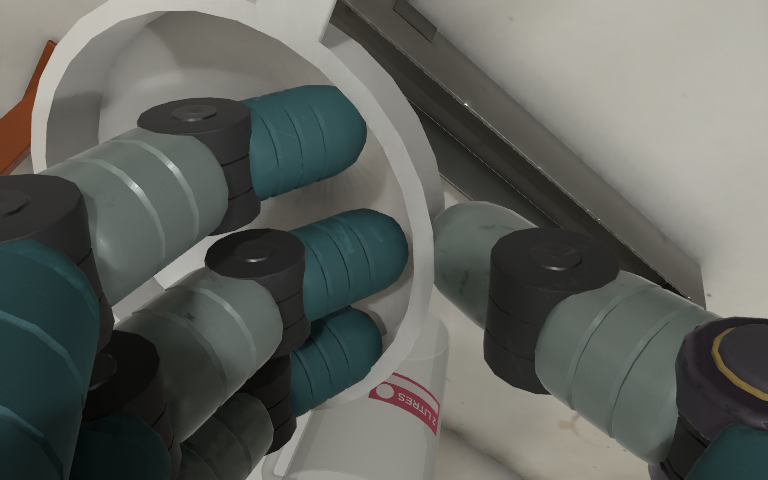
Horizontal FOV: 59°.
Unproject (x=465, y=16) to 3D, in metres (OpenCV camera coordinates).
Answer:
(0.056, -0.153, 0.460)

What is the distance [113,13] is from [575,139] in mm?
387

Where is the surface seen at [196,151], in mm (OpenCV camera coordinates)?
(-40, -19, 143)

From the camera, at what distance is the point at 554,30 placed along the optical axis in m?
0.453

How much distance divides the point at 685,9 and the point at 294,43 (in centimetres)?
34.2

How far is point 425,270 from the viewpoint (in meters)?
0.190

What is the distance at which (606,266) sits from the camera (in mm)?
161

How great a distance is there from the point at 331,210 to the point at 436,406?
1.271 ft

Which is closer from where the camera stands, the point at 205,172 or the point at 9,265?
the point at 9,265

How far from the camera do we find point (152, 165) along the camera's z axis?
13.4 cm

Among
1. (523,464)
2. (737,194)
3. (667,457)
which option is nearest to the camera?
(667,457)

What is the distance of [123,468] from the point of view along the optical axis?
114mm

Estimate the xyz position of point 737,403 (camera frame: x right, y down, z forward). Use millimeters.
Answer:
(62, 29, 118)

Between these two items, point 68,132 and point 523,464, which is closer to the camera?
point 68,132

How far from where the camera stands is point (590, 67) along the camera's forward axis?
1.526 feet

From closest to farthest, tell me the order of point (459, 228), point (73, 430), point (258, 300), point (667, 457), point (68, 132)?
1. point (73, 430)
2. point (667, 457)
3. point (258, 300)
4. point (459, 228)
5. point (68, 132)

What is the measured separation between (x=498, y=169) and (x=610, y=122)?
0.093 metres

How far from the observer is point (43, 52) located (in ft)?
1.842

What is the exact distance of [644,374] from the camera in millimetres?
135

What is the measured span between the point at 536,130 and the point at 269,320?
37.3 centimetres

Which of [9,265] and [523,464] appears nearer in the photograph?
[9,265]

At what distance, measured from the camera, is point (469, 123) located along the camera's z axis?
516 millimetres

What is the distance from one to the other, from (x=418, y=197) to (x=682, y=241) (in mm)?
438
